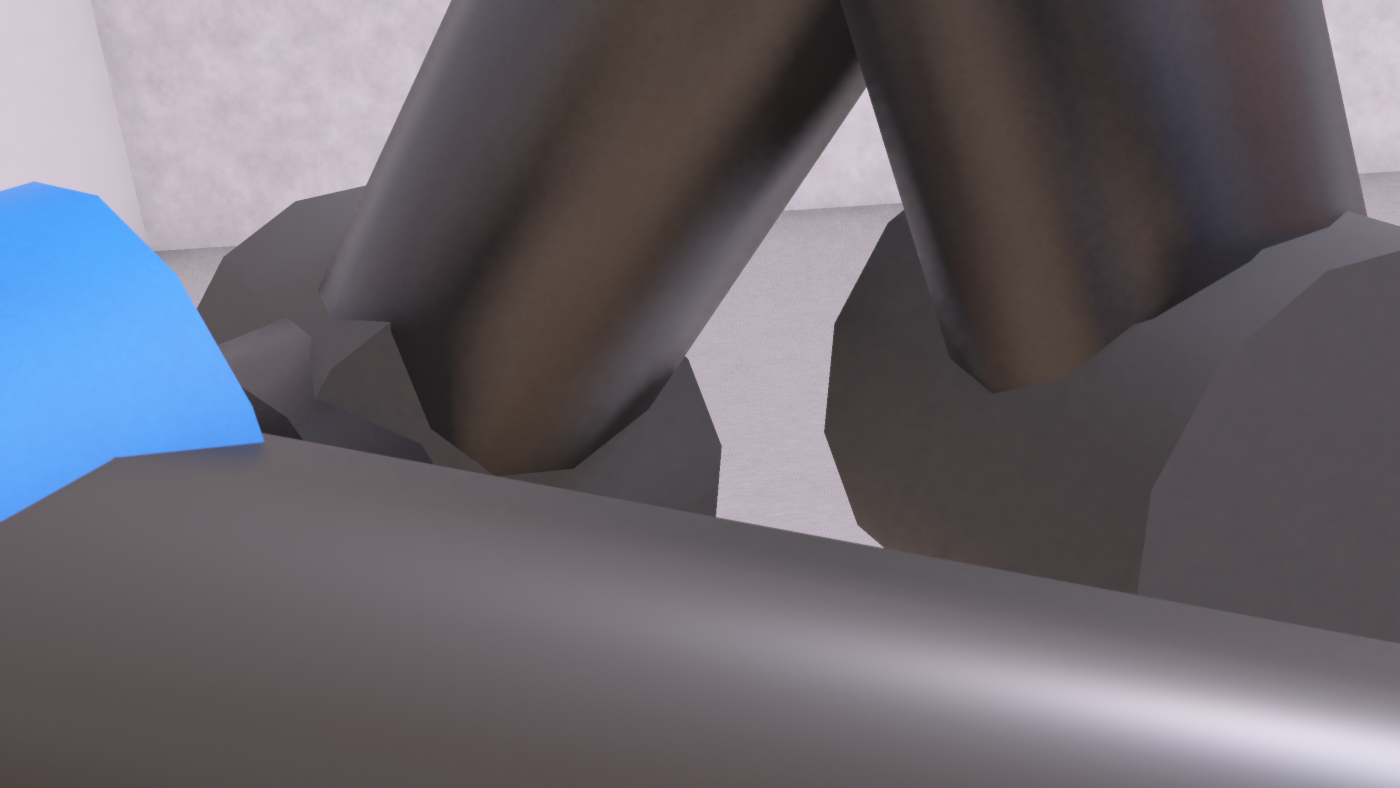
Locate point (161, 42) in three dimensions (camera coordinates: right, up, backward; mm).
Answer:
(-1090, 711, -4380)

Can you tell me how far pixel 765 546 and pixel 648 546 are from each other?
0.012 metres

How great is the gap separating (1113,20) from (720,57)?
2.75 inches

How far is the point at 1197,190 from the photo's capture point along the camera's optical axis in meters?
0.333

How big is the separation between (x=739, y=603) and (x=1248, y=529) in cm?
15.7

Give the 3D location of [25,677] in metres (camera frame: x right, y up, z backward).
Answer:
(-0.059, -0.025, -0.190)

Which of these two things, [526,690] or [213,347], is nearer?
[526,690]

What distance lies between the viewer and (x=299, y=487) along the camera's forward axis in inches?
7.97

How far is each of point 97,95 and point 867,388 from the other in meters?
4.228

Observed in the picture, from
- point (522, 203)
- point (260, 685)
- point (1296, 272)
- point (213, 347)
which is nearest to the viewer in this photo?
point (260, 685)

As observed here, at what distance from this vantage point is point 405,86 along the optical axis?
4.281 meters

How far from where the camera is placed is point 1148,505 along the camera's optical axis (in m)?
0.325

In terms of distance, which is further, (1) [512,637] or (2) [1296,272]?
(2) [1296,272]

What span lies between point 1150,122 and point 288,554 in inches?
7.01

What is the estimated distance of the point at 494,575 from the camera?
197mm

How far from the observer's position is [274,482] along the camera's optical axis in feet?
0.664

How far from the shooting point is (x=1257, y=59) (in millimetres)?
331

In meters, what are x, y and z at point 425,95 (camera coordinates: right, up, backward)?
(-0.052, 0.056, -0.409)

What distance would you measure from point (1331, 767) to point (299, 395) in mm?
272

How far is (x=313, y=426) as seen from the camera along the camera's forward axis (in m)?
0.422

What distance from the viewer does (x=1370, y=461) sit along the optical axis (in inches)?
13.37

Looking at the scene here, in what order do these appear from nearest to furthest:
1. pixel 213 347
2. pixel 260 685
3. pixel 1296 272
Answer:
pixel 260 685 → pixel 213 347 → pixel 1296 272
